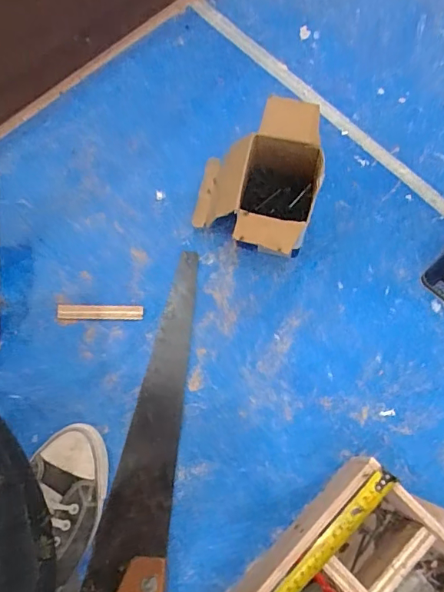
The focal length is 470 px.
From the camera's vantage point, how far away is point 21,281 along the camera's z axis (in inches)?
26.23

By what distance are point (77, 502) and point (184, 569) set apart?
5.94 inches

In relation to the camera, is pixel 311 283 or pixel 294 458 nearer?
pixel 294 458

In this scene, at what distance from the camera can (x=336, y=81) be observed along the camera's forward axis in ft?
2.459

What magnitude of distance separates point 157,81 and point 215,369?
0.483 meters

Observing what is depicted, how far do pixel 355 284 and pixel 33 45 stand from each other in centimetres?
60.8

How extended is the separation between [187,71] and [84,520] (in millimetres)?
686

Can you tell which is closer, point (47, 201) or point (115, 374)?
point (115, 374)

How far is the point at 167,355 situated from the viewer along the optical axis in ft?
2.073

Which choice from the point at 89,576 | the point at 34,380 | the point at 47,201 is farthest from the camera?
the point at 47,201

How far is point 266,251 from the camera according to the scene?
0.672m

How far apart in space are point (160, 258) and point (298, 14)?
0.486m

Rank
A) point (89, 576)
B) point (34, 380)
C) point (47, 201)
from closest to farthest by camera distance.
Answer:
point (89, 576) < point (34, 380) < point (47, 201)

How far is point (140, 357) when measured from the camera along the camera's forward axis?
0.632 meters

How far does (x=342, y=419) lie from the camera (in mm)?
597

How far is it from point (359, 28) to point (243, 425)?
664 millimetres

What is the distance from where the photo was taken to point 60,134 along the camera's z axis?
0.733m

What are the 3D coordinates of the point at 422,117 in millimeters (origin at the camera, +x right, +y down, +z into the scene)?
(311, -276, 721)

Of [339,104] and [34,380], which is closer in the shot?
[34,380]

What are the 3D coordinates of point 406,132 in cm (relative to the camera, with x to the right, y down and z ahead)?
(28.4, -25.1, 71.6)

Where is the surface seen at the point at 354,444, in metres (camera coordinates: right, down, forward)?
(0.168, 0.187, 0.590)

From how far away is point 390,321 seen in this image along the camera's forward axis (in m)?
0.637

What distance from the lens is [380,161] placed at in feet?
2.322
